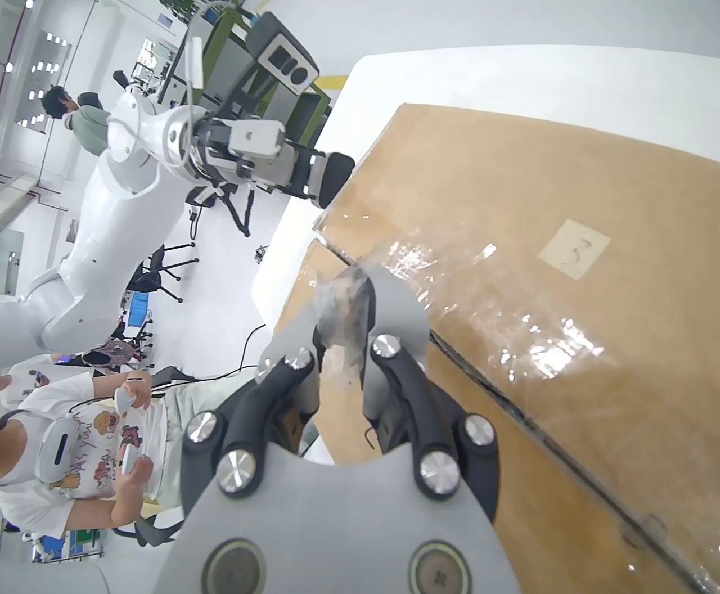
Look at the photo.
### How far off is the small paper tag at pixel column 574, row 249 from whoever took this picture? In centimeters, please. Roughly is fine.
11 cm

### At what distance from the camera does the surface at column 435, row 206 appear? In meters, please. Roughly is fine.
0.16 m

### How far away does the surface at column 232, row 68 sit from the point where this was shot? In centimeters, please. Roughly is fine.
143 cm

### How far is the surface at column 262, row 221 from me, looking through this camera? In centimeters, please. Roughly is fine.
209 cm

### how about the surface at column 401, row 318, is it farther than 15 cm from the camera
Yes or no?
No

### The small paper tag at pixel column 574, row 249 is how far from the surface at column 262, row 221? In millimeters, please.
2190 mm

